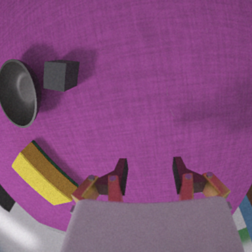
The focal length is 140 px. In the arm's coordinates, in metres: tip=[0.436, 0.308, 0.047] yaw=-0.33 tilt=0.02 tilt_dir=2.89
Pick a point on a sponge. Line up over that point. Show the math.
Sponge: pixel (44, 174)
Going straight down, the gripper lands at: (150, 129)
Error right in the picture ≈ -0.160 m
Error up in the picture ≈ -0.059 m
Picture right, in the arm's axes = (cos(yaw), sin(yaw)) = (cos(-0.33), sin(-0.33)) = (0.946, -0.324)
Picture up, in the arm's axes = (-sin(yaw), cos(yaw)) = (0.324, 0.946)
Move = error right · picture right + error up · picture up = -0.160 · (0.946, -0.324) + (-0.059) · (0.324, 0.946) = (-0.170, -0.004) m
New position = tip + move = (0.436, 0.308) + (-0.170, -0.004) = (0.266, 0.304) m
Length of the move = √((-0.170)² + (-0.004)²) = 0.170 m
Lined up before moving (within 0.02 m)? 0.170 ≥ 0.02, so no
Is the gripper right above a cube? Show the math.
Cube: pixel (60, 75)
Going straight down, the gripper lands at: (150, 129)
Error right in the picture ≈ -0.079 m
Error up in the picture ≈ 0.072 m
Picture right, in the arm's axes = (cos(yaw), sin(yaw)) = (cos(-0.33), sin(-0.33)) = (0.946, -0.324)
Picture up, in the arm's axes = (-sin(yaw), cos(yaw)) = (0.324, 0.946)
Move = error right · picture right + error up · picture up = -0.079 · (0.946, -0.324) + 0.072 · (0.324, 0.946) = (-0.051, 0.094) m
New position = tip + move = (0.436, 0.308) + (-0.051, 0.094) = (0.385, 0.402) m
Length of the move = √((-0.051)² + 0.094²) = 0.107 m
Lined up (within 0.02 m)? 0.107 ≥ 0.02, so no
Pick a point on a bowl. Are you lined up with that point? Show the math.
Bowl: pixel (19, 92)
Going straight down, the gripper lands at: (150, 129)
Error right in the picture ≈ -0.179 m
Error up in the picture ≈ 0.062 m
Picture right, in the arm's axes = (cos(yaw), sin(yaw)) = (cos(-0.33), sin(-0.33)) = (0.946, -0.324)
Picture up, in the arm's axes = (-sin(yaw), cos(yaw)) = (0.324, 0.946)
Move = error right · picture right + error up · picture up = -0.179 · (0.946, -0.324) + 0.062 · (0.324, 0.946) = (-0.149, 0.117) m
New position = tip + move = (0.436, 0.308) + (-0.149, 0.117) = (0.287, 0.425) m
Length of the move = √((-0.149)² + 0.117²) = 0.189 m
Lined up (within 0.02 m)? 0.189 ≥ 0.02, so no
